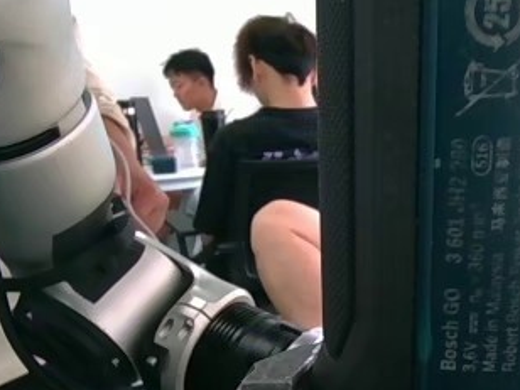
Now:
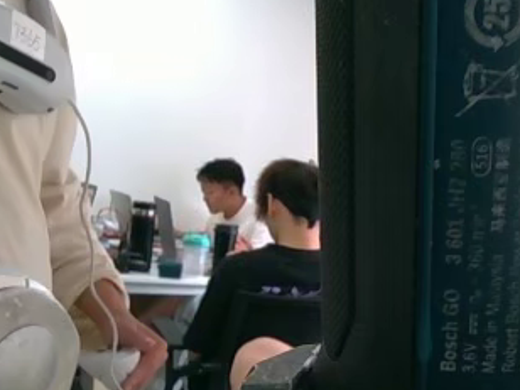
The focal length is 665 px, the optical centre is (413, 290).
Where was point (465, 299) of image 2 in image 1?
moved
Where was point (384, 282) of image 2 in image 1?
on the gripper
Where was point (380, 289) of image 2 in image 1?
on the gripper
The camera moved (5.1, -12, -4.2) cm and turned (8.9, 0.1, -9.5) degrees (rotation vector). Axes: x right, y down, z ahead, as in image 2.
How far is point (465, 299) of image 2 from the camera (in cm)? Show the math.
In image 1: it moved, so can't triangulate
Depth by eye ≈ 6.7 cm
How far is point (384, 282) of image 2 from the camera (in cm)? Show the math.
In image 1: it moves with the camera, so can't triangulate
Depth by eye ≈ 6.8 cm
